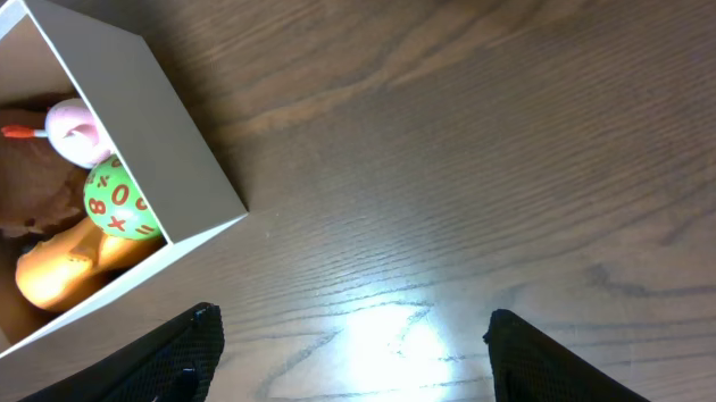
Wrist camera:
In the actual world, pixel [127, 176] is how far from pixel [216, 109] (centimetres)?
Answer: roughly 10.6 centimeters
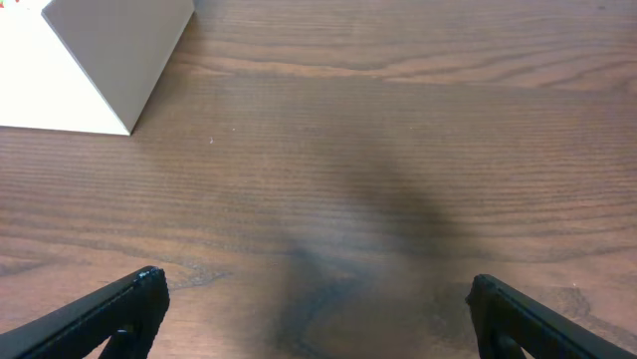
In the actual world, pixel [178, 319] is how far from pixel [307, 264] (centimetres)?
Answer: roughly 8.0 centimeters
